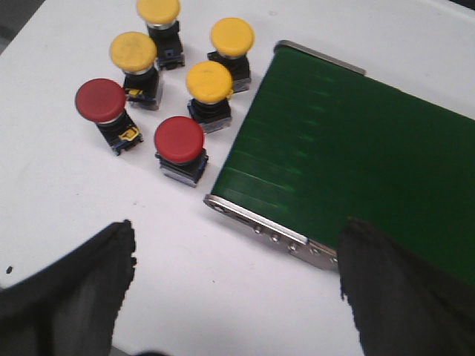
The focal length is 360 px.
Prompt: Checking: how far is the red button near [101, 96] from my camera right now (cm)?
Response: roughly 28.7 cm

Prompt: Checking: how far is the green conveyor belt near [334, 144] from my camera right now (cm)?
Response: roughly 29.3 cm

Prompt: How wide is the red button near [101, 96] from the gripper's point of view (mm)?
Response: roughly 37 mm

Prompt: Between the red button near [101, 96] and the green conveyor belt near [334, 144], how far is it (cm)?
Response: roughly 18.9 cm

